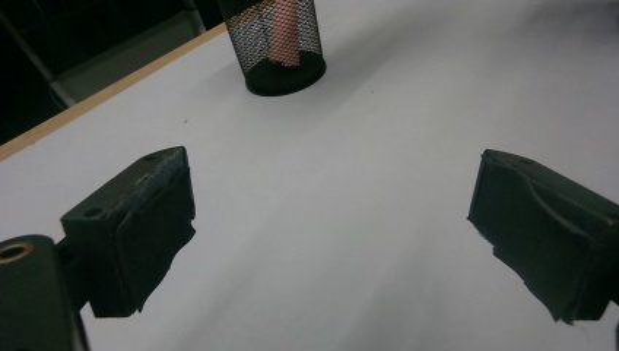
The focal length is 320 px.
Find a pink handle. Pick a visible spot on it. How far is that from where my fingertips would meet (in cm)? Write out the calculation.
Where the fingertips would meet: pixel (337, 181), depth ≈ 11.2 cm
Pink handle: pixel (286, 34), depth ≈ 27.2 cm
Forward = object depth - fingertip depth = 27.2 - 11.2 = 16.0 cm
Right of the fingertips ≈ -2.9 cm
Down from the fingertips ≈ -12.3 cm
Distance = sqrt(forward^2 + right^2 + down^2) = sqrt(16.0^2 + (-2.9)^2 + (-12.3)^2) = 20.4 cm
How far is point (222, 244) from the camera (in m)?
0.186
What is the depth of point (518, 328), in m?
0.126
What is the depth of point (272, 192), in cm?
21.0
